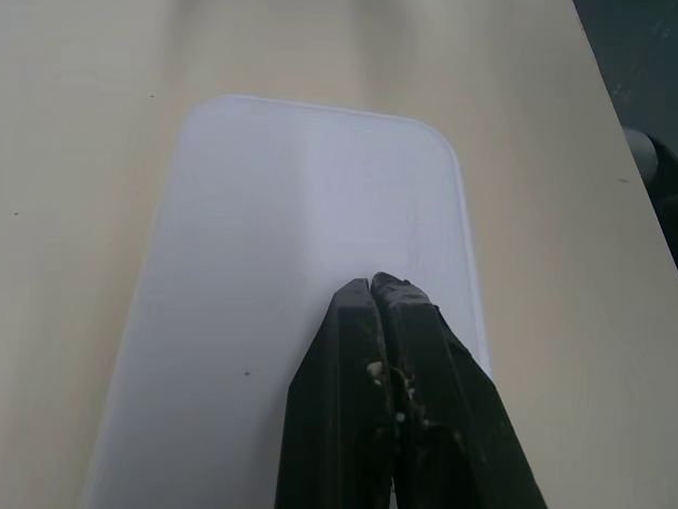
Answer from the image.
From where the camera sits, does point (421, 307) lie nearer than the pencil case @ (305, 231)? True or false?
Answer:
True
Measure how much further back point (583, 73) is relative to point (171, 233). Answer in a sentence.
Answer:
The depth gap between point (171, 233) and the farther point (583, 73) is 97 mm.
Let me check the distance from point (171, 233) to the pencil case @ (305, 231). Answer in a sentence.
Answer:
The vector from point (171, 233) to the pencil case @ (305, 231) has a length of 31 mm.
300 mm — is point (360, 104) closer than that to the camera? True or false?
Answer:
True
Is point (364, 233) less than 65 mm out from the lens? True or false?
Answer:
False
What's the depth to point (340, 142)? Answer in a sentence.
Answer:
The scene depth at point (340, 142) is 124 mm.
